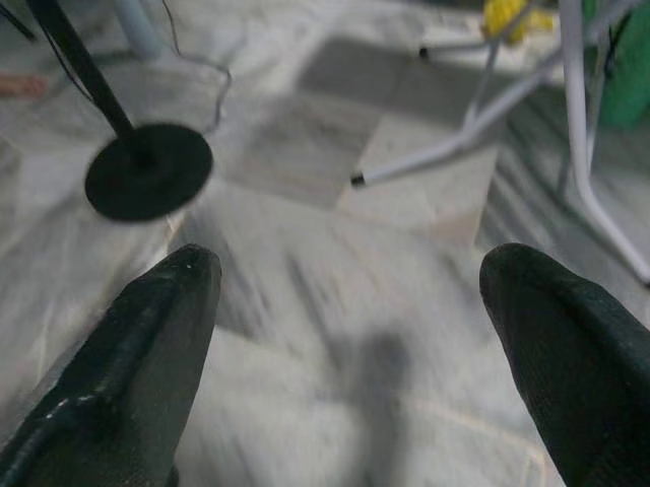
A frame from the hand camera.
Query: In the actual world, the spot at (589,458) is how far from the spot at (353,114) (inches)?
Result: It comes to 39.6 in.
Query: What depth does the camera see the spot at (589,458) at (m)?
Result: That's 0.066 m.
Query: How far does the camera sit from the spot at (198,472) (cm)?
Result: 63.7 cm.
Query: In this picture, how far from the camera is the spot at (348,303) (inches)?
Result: Roughly 30.1 in from the viewpoint.
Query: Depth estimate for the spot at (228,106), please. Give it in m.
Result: It's 1.060 m away.
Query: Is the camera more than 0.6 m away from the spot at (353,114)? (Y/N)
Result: Y
